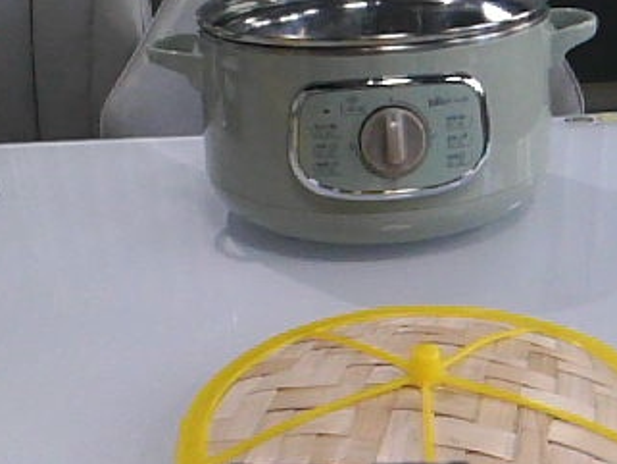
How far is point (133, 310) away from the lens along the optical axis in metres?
0.574

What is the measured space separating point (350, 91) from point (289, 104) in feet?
0.133

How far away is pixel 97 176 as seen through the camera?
0.809 meters

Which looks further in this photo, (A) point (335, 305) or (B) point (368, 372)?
(A) point (335, 305)

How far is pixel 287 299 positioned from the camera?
57.7 centimetres

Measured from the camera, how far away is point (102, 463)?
0.435 m

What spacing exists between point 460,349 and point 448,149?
0.174 meters

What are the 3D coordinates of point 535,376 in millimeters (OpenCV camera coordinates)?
(101, 64, 416)

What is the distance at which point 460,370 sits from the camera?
414 mm

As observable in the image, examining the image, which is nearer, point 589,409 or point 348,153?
point 589,409

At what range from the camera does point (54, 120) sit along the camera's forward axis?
5.199ft

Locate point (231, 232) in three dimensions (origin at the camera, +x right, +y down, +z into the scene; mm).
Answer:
(-55, 0, 677)

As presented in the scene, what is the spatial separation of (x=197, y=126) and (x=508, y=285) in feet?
1.665

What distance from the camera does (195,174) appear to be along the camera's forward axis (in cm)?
79.9

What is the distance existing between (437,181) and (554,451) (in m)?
0.241

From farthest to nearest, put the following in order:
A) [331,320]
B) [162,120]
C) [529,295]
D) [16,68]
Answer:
[16,68], [162,120], [529,295], [331,320]

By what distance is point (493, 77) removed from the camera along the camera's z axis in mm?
582

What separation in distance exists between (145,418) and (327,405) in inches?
4.39

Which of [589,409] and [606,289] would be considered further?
[606,289]

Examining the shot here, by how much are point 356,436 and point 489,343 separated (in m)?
0.096

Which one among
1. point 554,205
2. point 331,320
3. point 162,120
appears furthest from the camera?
point 162,120

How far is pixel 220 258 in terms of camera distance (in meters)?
0.637

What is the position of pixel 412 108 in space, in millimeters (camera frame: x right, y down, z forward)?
(61, -73, 562)
